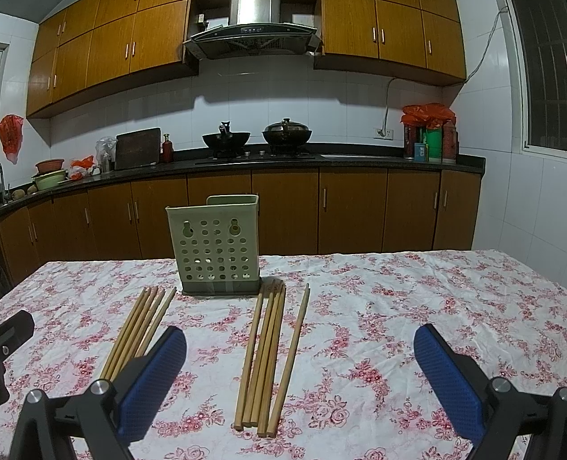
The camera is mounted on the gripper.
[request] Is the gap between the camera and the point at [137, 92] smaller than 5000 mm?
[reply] Yep.
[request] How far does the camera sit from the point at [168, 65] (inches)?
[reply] 59.8 in.
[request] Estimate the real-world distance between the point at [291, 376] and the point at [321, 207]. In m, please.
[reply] 1.387 m.
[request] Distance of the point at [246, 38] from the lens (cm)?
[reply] 145.7 cm.
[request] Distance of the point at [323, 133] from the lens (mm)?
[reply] 2017 mm.
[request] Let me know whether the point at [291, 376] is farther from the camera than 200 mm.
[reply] Yep.
